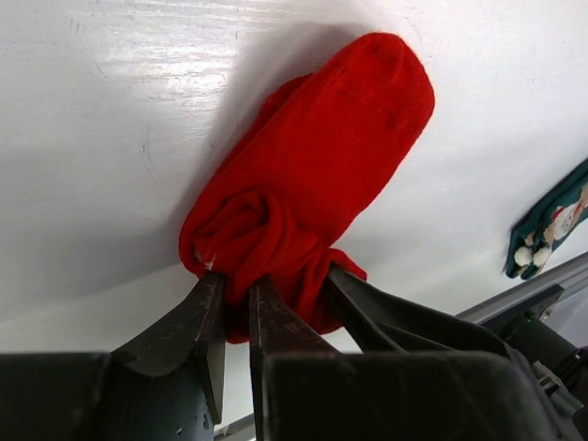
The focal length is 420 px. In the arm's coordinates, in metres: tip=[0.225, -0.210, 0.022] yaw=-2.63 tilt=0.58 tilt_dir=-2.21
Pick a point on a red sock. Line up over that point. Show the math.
Red sock: pixel (303, 172)
Spot straight below the gripper: (219, 249)
Gap right in the picture: about 0.027 m
Gap up in the picture: about 0.033 m
Picture right, in the arm's axes = (cos(yaw), sin(yaw)) = (cos(-2.63), sin(-2.63)) = (-0.872, -0.490)
Picture up, in the arm's axes = (-sin(yaw), cos(yaw)) = (0.490, -0.872)
Move = gap right * picture right + gap up * picture up = 0.027 * (-0.872, -0.490) + 0.033 * (0.490, -0.872) = (-0.007, -0.042) m
Target = tip + move = (0.225, -0.210) + (-0.007, -0.042) = (0.218, -0.252) m
Distance to move = sqrt((-0.007)^2 + (-0.042)^2) = 0.043 m
Lined up before moving (within 0.02 m)? 0.043 >= 0.02, so no
